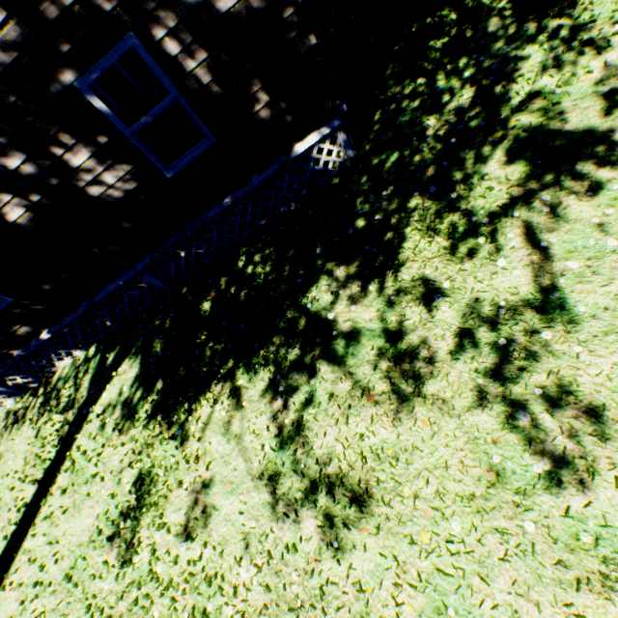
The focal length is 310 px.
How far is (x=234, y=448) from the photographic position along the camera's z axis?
4.70m

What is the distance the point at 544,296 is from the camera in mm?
3748

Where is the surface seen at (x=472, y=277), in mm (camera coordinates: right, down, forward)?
(2243, -430, 4234)

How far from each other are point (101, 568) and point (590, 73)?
10814mm

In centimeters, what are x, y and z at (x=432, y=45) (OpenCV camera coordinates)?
(275, -588, 690)

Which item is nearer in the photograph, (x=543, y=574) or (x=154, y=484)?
(x=543, y=574)

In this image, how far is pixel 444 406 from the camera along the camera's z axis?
3703 millimetres

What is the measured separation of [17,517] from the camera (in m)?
6.14

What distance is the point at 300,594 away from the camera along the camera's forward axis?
3508 millimetres

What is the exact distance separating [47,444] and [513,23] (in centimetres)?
1301

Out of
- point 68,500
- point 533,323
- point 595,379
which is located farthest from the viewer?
point 68,500

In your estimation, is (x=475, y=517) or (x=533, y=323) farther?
(x=533, y=323)

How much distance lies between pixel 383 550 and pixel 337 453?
1086 millimetres

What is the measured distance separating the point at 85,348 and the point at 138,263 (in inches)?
123

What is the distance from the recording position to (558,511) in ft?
9.52

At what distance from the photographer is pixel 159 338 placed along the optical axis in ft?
21.8

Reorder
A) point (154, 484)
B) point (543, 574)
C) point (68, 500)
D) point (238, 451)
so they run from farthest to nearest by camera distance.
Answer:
point (68, 500) → point (154, 484) → point (238, 451) → point (543, 574)

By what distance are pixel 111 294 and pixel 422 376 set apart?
655cm

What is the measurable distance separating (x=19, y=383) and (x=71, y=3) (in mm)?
9053

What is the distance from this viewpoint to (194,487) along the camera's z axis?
185 inches

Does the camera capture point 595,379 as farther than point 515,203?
No

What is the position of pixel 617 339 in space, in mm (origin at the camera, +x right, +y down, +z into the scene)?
(3261, 321, 3266)

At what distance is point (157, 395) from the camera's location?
5898 millimetres
